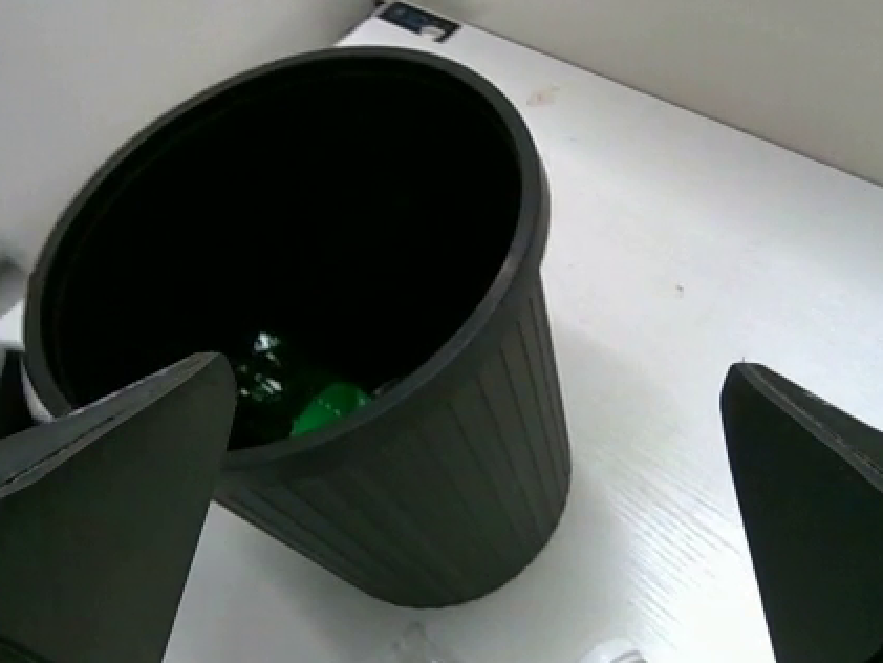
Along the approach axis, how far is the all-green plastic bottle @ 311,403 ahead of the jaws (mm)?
187

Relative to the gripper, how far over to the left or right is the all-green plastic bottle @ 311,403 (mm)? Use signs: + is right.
-118

